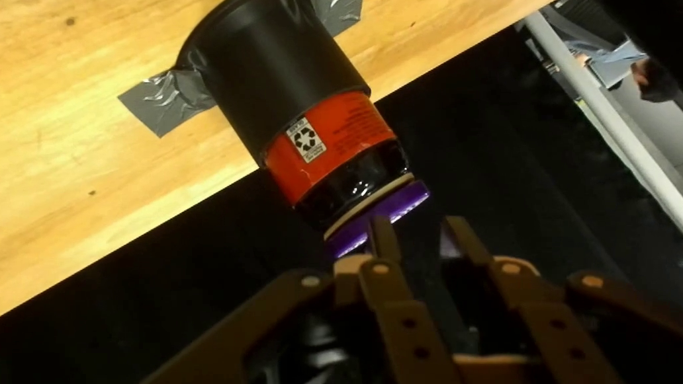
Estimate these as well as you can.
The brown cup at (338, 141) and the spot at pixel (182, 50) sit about 9.9cm from each other.
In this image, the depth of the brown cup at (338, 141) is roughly 24.0cm.
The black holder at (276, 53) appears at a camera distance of 24.7cm.
